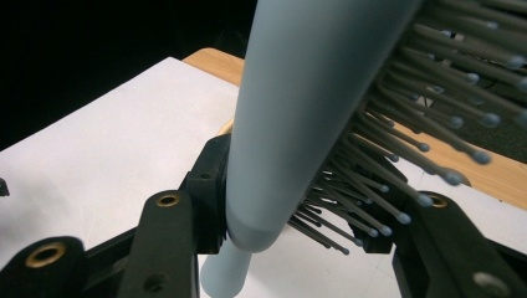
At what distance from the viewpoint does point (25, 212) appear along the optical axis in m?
0.335

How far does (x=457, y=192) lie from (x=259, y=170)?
34.0 centimetres

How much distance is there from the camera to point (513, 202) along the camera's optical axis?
0.319 metres

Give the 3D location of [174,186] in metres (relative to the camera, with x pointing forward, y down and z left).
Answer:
(0.346, 0.049, 0.113)

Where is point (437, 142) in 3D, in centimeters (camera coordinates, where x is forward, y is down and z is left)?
(39.0, -1.0, -25.3)

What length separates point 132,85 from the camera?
20.04 inches

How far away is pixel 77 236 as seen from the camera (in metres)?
0.308

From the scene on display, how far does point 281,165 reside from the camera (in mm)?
61

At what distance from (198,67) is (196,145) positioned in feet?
0.818

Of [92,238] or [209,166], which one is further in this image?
[92,238]

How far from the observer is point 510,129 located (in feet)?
4.211

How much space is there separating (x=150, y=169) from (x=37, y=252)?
329 millimetres

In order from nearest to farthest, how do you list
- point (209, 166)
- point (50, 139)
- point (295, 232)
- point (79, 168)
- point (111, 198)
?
point (209, 166)
point (295, 232)
point (111, 198)
point (79, 168)
point (50, 139)

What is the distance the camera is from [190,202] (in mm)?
72

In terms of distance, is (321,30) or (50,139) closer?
(321,30)

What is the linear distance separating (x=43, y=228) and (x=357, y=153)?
1.281 ft

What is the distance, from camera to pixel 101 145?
40.6 cm
